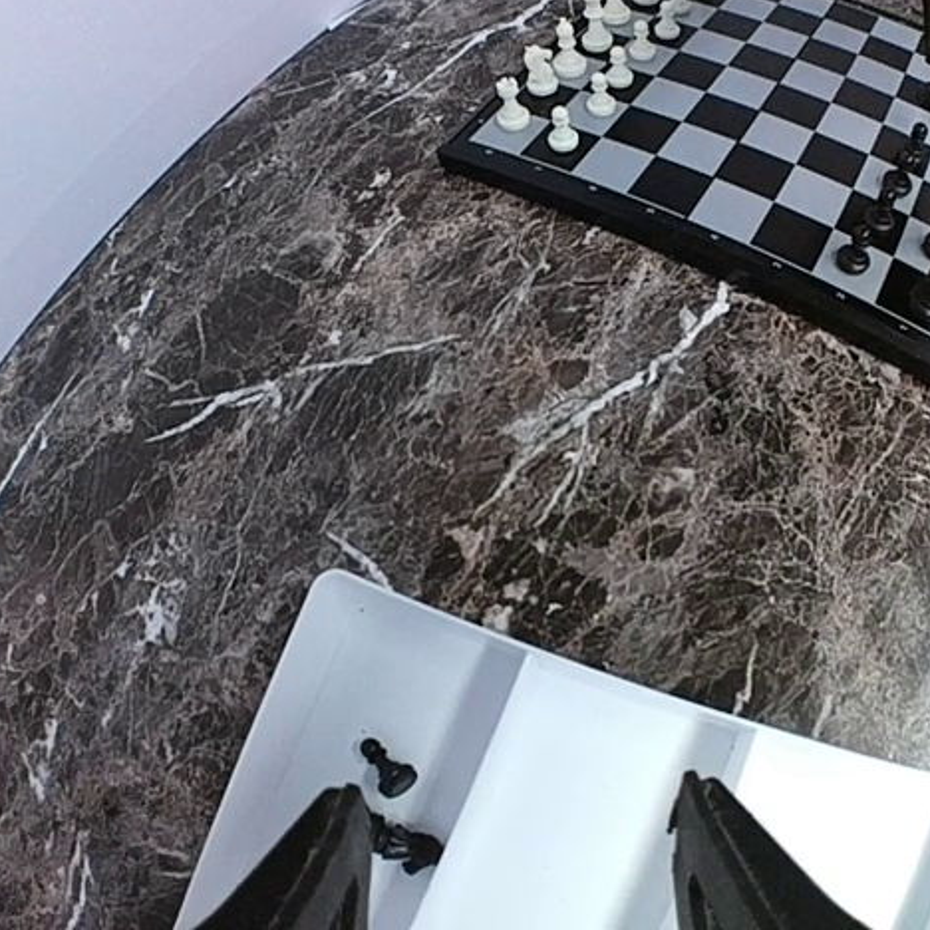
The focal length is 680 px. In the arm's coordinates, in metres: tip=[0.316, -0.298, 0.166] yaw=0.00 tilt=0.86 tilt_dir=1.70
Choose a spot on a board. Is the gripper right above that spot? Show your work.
Board: pixel (750, 144)
Going straight down, the gripper lands at: (581, 778)
Error right in the picture: about 0.106 m
Error up in the picture: about 0.285 m
Picture right, in the arm's axes = (cos(yaw), sin(yaw)) = (cos(0.00), sin(0.00)) = (1.000, 0.000)
Picture up, in the arm's axes = (-sin(yaw), cos(yaw)) = (0.000, 1.000)
Move = error right * picture right + error up * picture up = 0.106 * (1.000, 0.000) + 0.285 * (0.000, 1.000) = (0.106, 0.285) m
Goal = tip + move = (0.316, -0.298) + (0.106, 0.285) = (0.422, -0.013) m
Distance to move = sqrt(0.106^2 + 0.285^2) = 0.304 m
Lined up (within 0.02 m)? 0.304 >= 0.02, so no
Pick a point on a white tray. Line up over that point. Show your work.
White tray: pixel (551, 762)
Going straight down, the gripper lands at: (581, 778)
Error right in the picture: about -0.011 m
Error up in the picture: about 0.006 m
Picture right, in the arm's axes = (cos(yaw), sin(yaw)) = (cos(0.00), sin(0.00)) = (1.000, 0.000)
Picture up, in the arm's axes = (-sin(yaw), cos(yaw)) = (0.000, 1.000)
Move = error right * picture right + error up * picture up = -0.011 * (1.000, 0.000) + 0.006 * (0.000, 1.000) = (-0.011, 0.006) m
Goal = tip + move = (0.316, -0.298) + (-0.011, 0.006) = (0.305, -0.292) m
Distance to move = sqrt((-0.011)^2 + 0.006^2) = 0.013 m
Lined up before moving (within 0.02 m)? 0.013 < 0.02, so yes
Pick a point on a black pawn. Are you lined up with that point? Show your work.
Black pawn: pixel (396, 775)
Going straight down, the gripper lands at: (581, 778)
Error right in the picture: about -0.066 m
Error up in the picture: about 0.001 m
Picture right, in the arm's axes = (cos(yaw), sin(yaw)) = (cos(0.00), sin(0.00)) = (1.000, 0.000)
Picture up, in the arm's axes = (-sin(yaw), cos(yaw)) = (0.000, 1.000)
Move = error right * picture right + error up * picture up = -0.066 * (1.000, 0.000) + 0.001 * (0.000, 1.000) = (-0.066, 0.001) m
Goal = tip + move = (0.316, -0.298) + (-0.066, 0.001) = (0.250, -0.297) m
Distance to move = sqrt((-0.066)^2 + 0.001^2) = 0.066 m
Lined up (within 0.02 m)? 0.066 >= 0.02, so no
